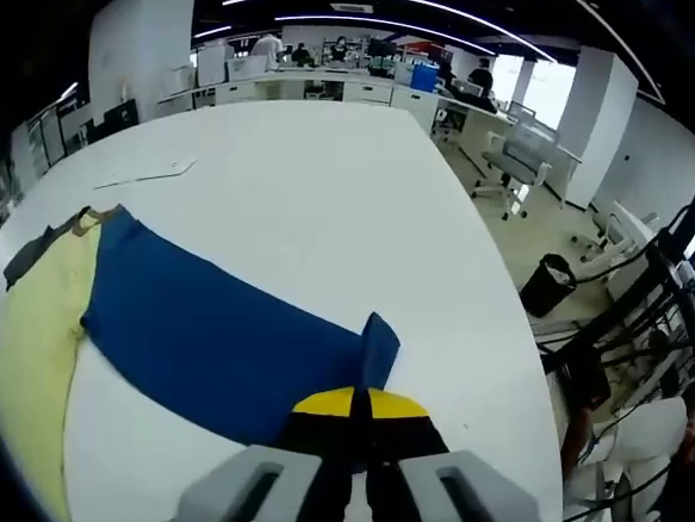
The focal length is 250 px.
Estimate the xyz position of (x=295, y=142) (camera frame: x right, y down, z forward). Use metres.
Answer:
(-0.097, -0.219, 0.420)

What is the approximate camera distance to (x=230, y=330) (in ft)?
0.517

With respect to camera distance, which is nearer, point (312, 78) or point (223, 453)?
point (223, 453)

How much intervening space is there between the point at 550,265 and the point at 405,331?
143.9 cm

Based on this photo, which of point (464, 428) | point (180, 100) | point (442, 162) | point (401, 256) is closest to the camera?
point (464, 428)

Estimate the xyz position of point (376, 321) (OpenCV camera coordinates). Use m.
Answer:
(0.019, 0.039, 0.160)

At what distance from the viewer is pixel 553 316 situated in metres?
1.166

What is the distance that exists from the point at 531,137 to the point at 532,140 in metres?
0.025

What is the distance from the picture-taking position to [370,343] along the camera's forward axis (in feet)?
0.472

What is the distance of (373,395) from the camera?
9.7cm

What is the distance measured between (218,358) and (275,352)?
1.57 inches

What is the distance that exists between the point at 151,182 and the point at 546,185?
4.092 meters

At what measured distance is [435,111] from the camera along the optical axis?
5.807ft

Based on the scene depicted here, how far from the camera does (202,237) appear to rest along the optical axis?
0.233 m

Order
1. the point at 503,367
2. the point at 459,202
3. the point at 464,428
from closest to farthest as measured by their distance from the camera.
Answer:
the point at 464,428
the point at 503,367
the point at 459,202

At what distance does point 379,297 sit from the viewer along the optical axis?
203mm

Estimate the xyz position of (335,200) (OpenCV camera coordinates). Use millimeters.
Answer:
(-14, -71, 292)

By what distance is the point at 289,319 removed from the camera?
0.171 meters

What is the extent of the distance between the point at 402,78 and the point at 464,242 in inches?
95.31

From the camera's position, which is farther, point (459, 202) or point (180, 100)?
point (180, 100)

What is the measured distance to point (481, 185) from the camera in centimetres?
206.7

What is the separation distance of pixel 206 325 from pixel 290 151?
12.84 inches
